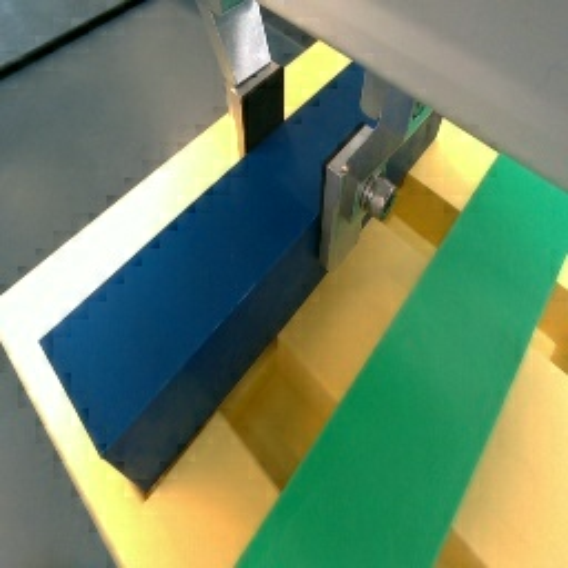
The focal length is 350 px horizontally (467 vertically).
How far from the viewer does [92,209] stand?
0.243m

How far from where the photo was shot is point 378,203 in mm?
110

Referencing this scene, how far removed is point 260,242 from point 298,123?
0.051m

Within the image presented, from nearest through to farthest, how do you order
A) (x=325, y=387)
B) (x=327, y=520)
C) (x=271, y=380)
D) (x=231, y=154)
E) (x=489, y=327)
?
1. (x=327, y=520)
2. (x=489, y=327)
3. (x=325, y=387)
4. (x=271, y=380)
5. (x=231, y=154)

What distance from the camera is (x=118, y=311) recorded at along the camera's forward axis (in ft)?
0.348

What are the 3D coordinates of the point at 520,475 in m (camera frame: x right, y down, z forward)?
(0.085, 0.051, 0.121)

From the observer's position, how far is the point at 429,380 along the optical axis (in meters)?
0.106

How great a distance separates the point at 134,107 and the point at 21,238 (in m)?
0.120

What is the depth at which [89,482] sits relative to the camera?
4.65 inches

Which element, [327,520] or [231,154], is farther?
[231,154]

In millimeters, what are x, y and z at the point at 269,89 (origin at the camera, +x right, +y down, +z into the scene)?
(-3, -56, 132)

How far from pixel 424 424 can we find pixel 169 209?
0.438ft

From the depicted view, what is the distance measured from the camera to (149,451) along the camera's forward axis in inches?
4.14

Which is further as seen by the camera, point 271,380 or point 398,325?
point 271,380

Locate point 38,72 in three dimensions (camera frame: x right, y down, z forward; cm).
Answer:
(-21.9, -14.6, 31.4)

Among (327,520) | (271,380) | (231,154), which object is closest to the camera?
(327,520)

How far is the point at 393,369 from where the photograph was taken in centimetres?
10.8

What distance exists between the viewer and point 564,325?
0.537 feet

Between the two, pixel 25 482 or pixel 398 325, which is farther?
pixel 25 482

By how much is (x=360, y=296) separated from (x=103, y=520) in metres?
0.116

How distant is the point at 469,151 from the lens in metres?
0.194

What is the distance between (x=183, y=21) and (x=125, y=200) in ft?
0.826

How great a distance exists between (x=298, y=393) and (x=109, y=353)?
0.082 meters
